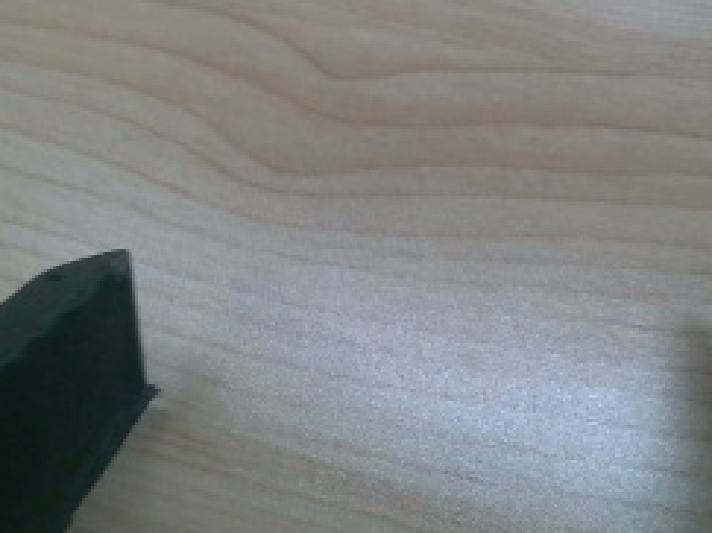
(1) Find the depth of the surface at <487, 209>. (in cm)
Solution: Around 11.6 centimeters
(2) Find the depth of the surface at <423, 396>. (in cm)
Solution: Around 10.3 centimeters
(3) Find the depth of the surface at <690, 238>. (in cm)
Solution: Around 11.0 centimeters
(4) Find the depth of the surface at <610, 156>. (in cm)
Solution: Around 11.8 centimeters
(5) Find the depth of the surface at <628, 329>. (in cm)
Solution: Around 10.4 centimeters
